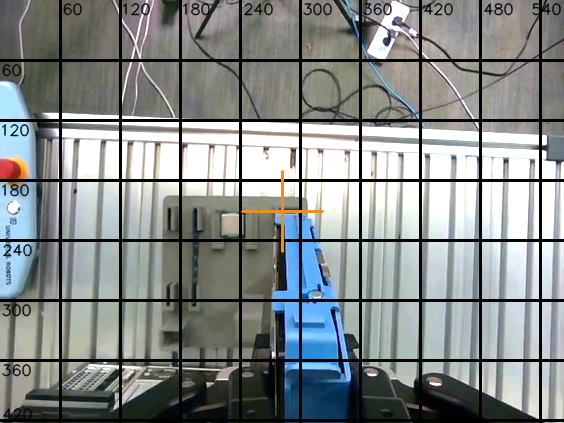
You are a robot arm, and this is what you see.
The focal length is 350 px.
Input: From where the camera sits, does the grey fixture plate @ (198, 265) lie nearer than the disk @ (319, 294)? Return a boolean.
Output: false
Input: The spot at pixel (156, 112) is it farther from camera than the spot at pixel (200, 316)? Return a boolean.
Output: true
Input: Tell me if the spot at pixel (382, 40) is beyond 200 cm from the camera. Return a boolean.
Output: false
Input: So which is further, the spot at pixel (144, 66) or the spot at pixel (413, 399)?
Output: spot at pixel (144, 66)
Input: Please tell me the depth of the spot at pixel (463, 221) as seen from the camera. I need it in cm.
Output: 51.7
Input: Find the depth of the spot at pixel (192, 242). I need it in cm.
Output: 49.3
